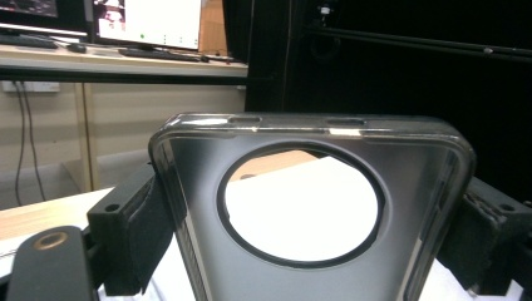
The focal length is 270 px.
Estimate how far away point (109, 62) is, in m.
1.234
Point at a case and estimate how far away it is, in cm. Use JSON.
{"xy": [410, 153], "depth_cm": 6.8}
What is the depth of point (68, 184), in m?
1.324
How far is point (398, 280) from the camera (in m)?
0.086
